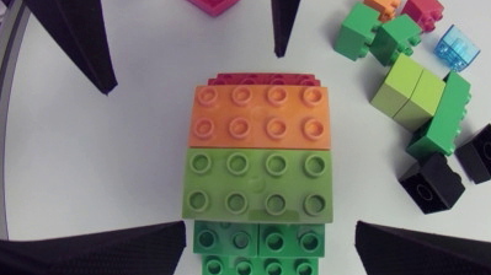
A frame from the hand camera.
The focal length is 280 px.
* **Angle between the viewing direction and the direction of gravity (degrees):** 21
